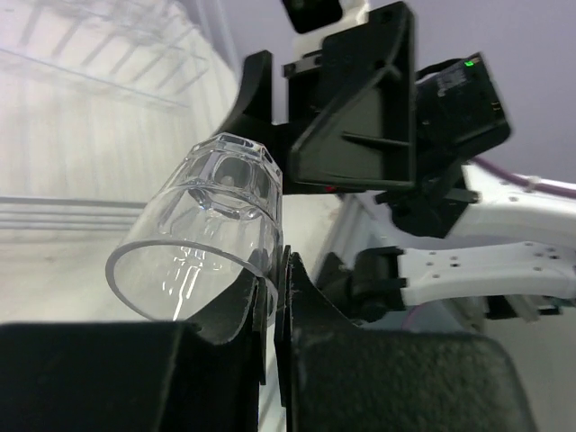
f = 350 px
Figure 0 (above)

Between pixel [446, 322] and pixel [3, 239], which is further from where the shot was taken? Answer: Pixel [446, 322] is the farther one.
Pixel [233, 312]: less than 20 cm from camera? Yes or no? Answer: yes
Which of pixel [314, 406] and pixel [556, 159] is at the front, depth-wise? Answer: The nearer one is pixel [314, 406].
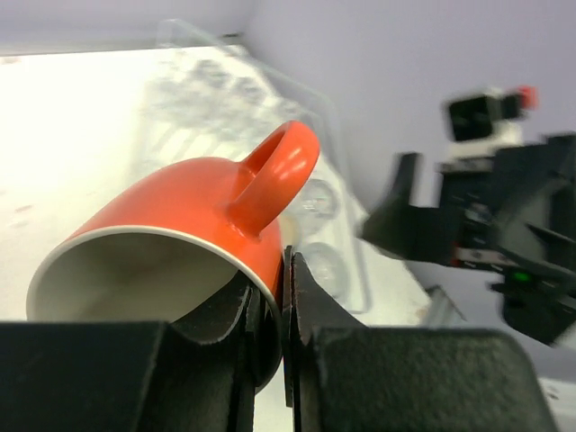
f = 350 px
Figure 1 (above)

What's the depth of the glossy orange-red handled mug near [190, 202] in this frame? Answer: 11.4 cm.
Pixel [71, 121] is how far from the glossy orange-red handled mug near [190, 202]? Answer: Approximately 44.5 cm.
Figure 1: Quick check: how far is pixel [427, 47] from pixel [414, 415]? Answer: Close to 70.5 cm.
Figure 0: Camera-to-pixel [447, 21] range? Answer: The depth is 52.6 cm.
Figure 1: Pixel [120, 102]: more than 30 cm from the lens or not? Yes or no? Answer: yes
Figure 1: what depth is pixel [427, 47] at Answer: Its depth is about 61.8 cm.
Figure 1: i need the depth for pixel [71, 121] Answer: Roughly 45.5 cm from the viewpoint.
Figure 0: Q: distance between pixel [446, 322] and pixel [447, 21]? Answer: Around 64.5 cm, point to point.
